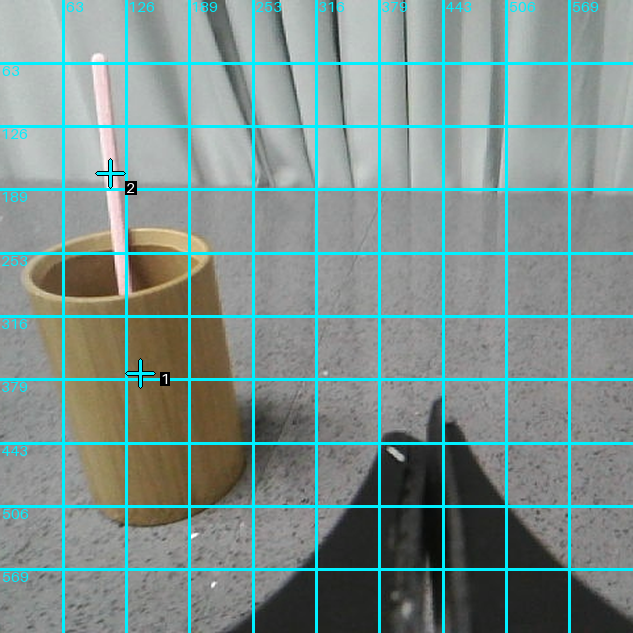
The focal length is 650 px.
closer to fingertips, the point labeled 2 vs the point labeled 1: the point labeled 1
